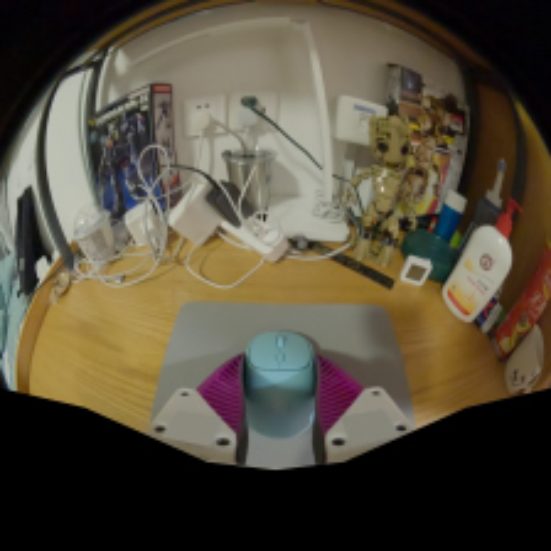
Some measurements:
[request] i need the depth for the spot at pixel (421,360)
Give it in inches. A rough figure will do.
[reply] The z-distance from the camera to the spot at pixel (421,360) is 8 in.
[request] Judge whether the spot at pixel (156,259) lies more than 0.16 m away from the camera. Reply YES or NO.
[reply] YES
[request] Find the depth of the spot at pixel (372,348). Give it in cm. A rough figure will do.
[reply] The camera sees the spot at pixel (372,348) at a depth of 21 cm.
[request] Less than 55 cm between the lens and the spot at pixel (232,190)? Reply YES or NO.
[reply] YES
